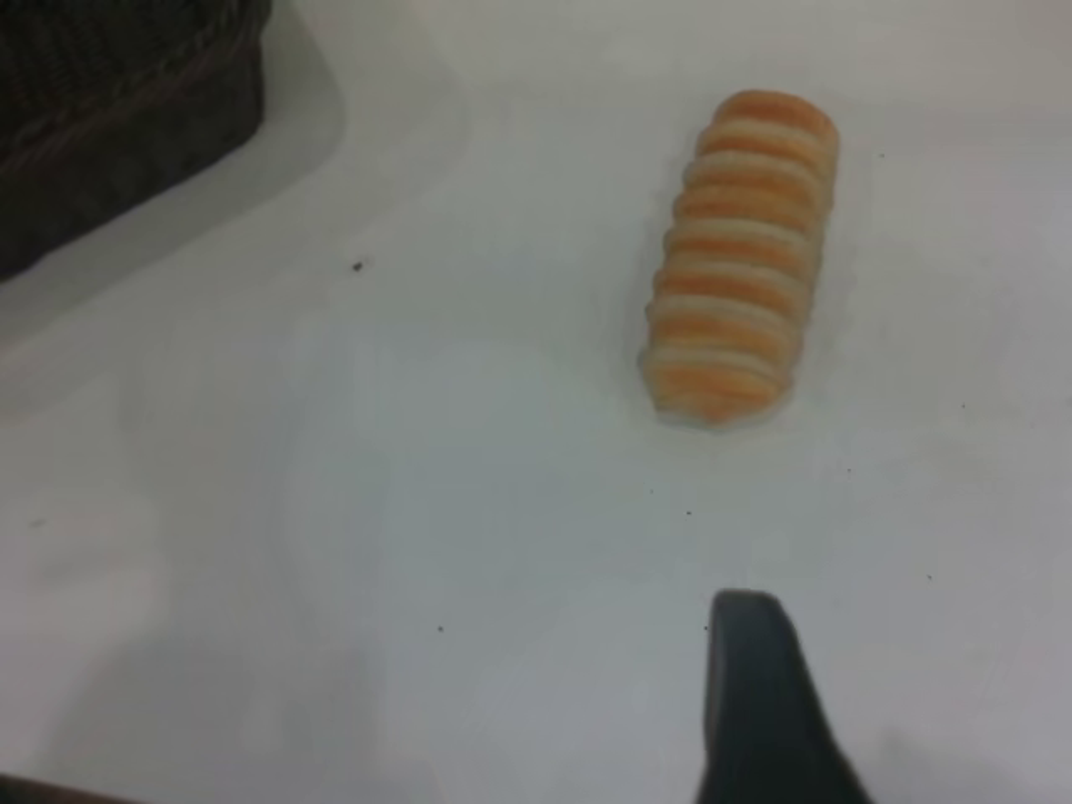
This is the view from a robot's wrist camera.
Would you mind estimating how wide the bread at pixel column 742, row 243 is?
2.5 in
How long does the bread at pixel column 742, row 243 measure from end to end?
5.7 in
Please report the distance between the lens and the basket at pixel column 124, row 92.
17.4 in
